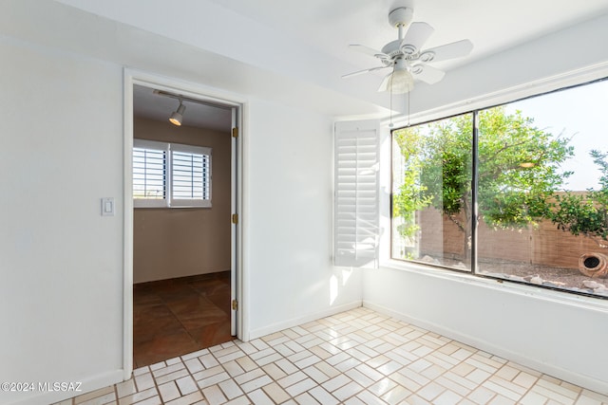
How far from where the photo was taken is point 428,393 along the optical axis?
74.9 inches

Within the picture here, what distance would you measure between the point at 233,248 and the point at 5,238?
4.84 feet

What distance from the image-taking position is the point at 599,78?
201 cm

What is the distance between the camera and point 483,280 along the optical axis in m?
2.53

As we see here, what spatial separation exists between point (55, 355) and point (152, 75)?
76.5 inches

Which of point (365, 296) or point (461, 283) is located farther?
point (365, 296)

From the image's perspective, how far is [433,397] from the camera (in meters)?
1.86

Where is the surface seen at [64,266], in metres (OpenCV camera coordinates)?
(-1.50, 0.40, 1.83)

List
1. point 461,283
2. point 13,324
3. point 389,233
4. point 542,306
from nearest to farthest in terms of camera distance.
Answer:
point 13,324 → point 542,306 → point 461,283 → point 389,233

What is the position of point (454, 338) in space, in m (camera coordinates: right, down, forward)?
(1.36, 1.22, 2.64)

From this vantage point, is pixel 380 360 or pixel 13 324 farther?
pixel 380 360

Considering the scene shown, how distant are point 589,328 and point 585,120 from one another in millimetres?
1430

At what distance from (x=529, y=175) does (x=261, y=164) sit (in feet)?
7.27

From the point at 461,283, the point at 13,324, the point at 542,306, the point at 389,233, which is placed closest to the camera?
the point at 13,324

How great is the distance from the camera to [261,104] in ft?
8.87

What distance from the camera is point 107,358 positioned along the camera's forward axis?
1.97 metres

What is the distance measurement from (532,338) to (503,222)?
895 mm

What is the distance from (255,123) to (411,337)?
2436 mm

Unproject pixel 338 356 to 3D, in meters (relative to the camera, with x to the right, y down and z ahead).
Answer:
(0.28, 1.23, 2.35)

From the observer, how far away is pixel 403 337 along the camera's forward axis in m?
2.71

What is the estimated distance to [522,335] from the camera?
223 cm

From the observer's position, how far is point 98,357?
194 centimetres

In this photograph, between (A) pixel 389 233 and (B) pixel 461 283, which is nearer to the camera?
(B) pixel 461 283
